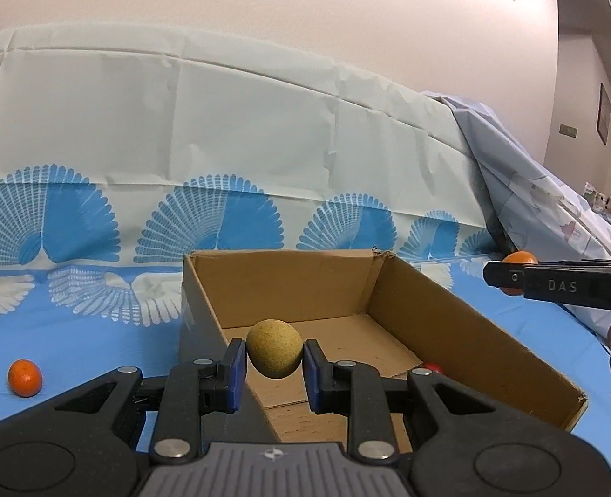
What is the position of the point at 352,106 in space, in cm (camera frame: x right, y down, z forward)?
(10.3, -30.3, 69.2)

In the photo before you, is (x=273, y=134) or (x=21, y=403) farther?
(x=273, y=134)

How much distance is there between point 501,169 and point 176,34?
36.97 inches

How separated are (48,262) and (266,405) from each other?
405 millimetres

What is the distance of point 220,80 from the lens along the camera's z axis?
534 millimetres

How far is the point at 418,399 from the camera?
80mm

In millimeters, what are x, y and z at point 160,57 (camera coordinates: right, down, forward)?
(-228, -317, 470)

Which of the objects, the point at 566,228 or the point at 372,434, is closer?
the point at 372,434

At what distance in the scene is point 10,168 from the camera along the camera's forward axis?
14.31 inches

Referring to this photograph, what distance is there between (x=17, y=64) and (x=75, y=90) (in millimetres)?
121

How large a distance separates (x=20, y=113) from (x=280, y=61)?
0.467 meters

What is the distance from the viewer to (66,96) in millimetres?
398

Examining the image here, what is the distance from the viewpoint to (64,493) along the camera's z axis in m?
0.037

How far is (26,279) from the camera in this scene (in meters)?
0.410

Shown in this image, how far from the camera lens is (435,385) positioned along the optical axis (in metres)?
0.083

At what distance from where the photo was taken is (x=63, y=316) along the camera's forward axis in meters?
0.373

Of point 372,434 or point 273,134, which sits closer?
point 372,434

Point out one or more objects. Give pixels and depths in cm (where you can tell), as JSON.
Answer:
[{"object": "blue bed sheet", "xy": [53, 325], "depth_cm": 35.2}, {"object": "open cardboard box", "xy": [463, 325], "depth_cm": 37.2}, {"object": "little red fruit", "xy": [431, 366]}, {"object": "small orange fruit", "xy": [25, 377], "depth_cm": 24.1}, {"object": "yellow-brown fruit", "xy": [274, 347], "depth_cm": 13.5}]
